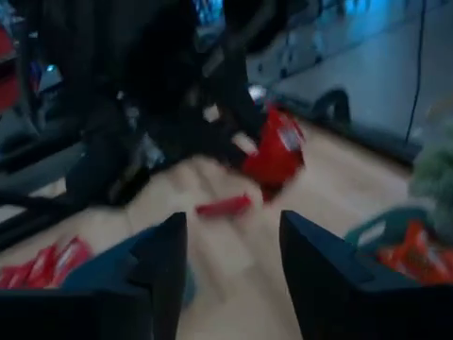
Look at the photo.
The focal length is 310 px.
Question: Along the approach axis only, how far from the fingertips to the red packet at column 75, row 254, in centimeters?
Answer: roughly 30.9 cm

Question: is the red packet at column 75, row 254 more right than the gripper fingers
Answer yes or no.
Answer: no

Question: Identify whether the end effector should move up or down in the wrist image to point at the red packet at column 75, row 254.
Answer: down

